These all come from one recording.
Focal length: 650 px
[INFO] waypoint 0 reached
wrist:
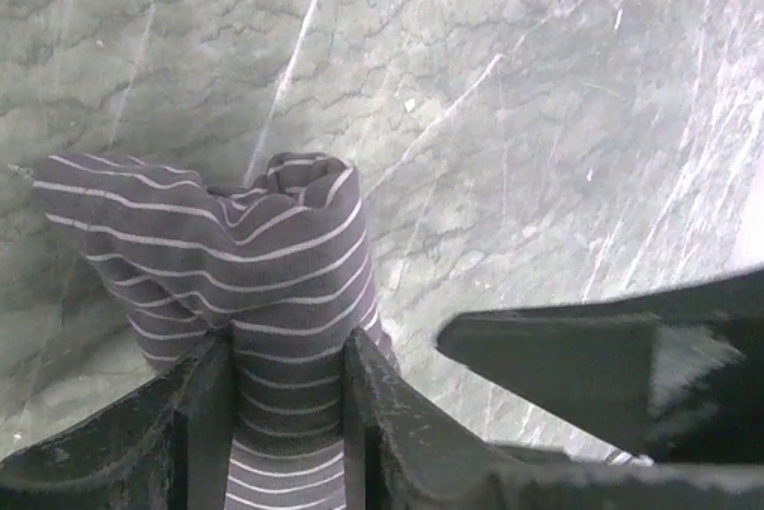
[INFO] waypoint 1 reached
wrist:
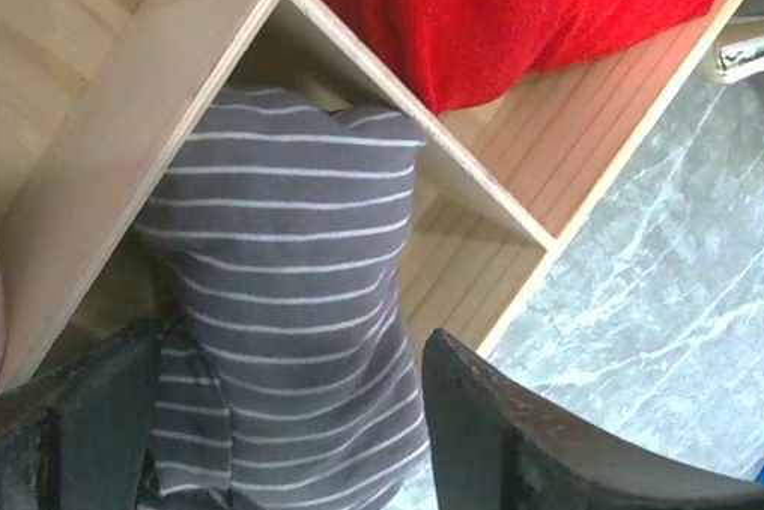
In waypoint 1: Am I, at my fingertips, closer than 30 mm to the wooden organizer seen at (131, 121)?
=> No
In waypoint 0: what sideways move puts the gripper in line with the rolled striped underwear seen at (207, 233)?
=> Left: 15 mm
